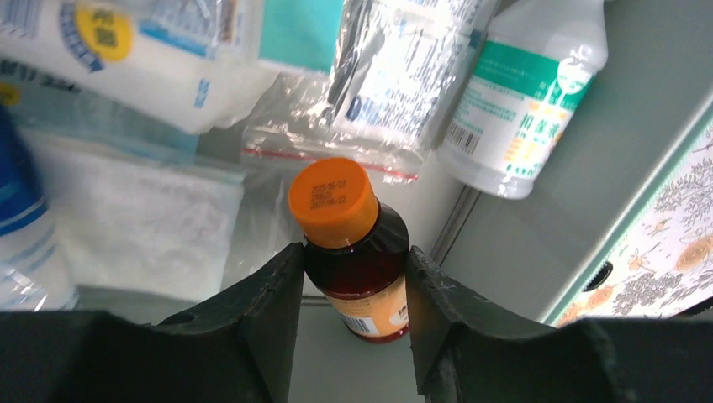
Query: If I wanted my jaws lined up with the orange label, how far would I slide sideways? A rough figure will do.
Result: For the orange label: 9 millimetres to the right.
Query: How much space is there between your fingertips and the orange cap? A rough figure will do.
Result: Something like 43 millimetres.
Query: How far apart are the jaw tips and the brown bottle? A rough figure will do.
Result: About 38 millimetres straight-line.
